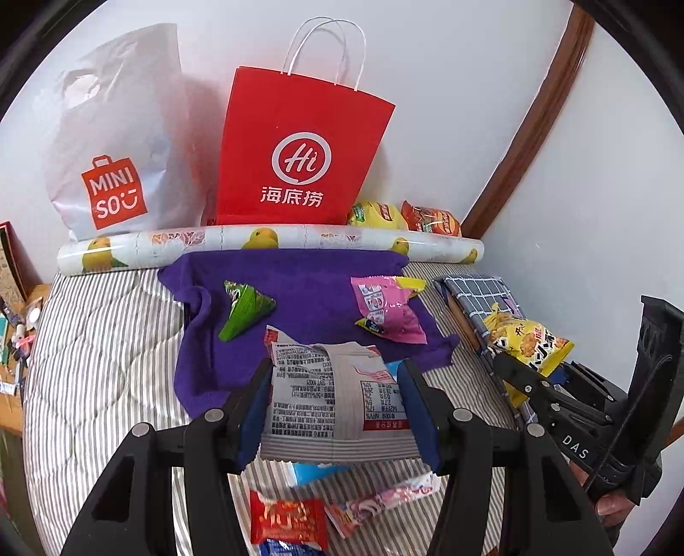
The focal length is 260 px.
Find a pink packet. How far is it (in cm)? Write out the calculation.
Position in the image: (381, 298)
Endpoints: (387, 276), (389, 339)
Span in the image = sqrt((389 - 387)^2 + (339 - 276)^2) = 63 px
True span: about 8.5 cm
Distance from the camera = focal length * true span / span in the image = 260 * 8.5 / 63 = 35.1 cm
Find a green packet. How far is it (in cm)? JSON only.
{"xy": [250, 306], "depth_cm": 26.7}
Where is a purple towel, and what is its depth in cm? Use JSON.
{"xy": [310, 286], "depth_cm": 38.0}
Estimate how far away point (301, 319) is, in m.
0.338
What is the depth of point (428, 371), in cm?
34.9
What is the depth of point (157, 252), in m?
0.285
